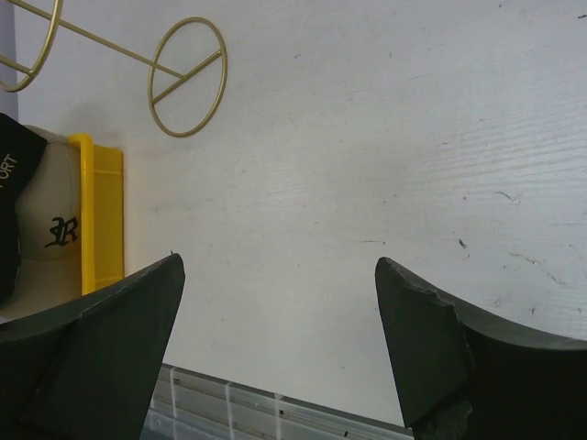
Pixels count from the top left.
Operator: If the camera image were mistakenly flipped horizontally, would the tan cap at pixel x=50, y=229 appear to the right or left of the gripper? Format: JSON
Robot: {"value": "right"}
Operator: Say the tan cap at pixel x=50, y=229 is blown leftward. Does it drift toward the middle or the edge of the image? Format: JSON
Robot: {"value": "the edge"}
